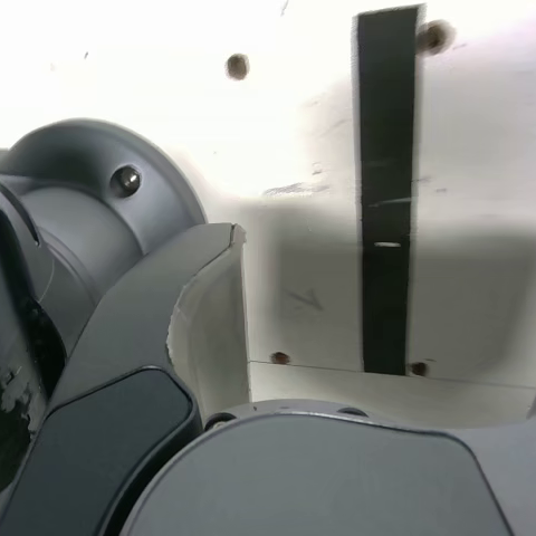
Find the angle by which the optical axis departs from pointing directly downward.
34°.
